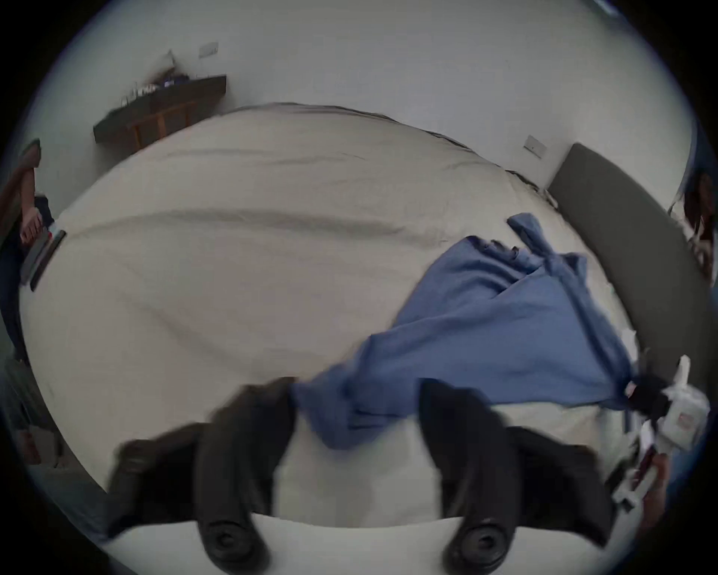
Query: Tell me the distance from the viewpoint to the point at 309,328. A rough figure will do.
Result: Maybe 15cm.
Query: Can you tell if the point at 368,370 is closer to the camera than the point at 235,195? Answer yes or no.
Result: Yes
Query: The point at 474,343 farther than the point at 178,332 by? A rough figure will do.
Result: Close to 4cm.
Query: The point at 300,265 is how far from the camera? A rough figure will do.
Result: 19cm from the camera.
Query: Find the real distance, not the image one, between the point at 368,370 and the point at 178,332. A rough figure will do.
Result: Straight line: 15cm.
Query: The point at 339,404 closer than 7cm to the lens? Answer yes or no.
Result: No
